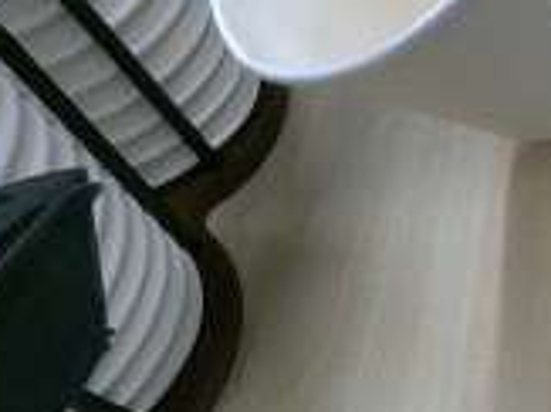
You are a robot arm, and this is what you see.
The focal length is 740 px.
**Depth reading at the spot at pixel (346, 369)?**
243 mm

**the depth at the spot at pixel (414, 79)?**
143 mm

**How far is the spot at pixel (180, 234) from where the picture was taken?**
272 mm

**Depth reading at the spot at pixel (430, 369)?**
230 mm

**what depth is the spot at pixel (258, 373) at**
257 mm

